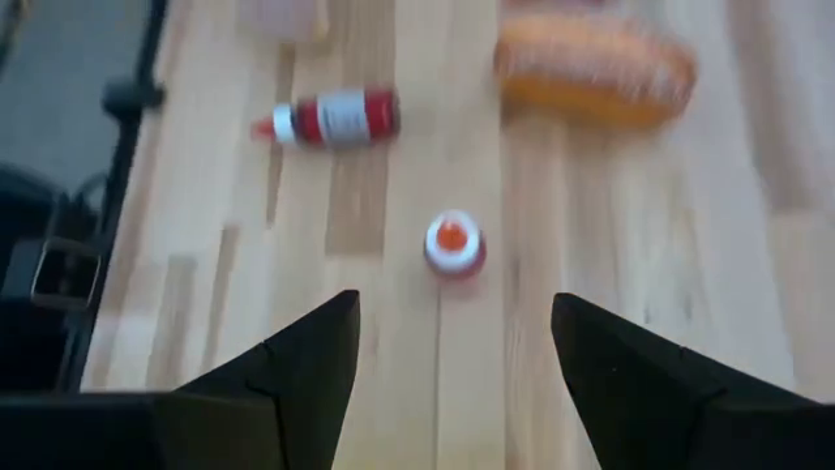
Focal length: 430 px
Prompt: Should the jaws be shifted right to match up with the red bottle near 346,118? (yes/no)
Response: No.

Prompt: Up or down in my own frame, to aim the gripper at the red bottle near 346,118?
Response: up

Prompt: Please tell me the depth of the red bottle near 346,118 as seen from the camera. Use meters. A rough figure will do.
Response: 0.32

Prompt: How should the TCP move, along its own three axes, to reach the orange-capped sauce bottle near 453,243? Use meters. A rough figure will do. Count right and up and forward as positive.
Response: 0.01, -0.02, 0.10

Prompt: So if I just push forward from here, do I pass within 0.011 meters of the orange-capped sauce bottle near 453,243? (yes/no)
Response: No.

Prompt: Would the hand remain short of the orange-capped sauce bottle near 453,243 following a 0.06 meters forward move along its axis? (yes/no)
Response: Yes.

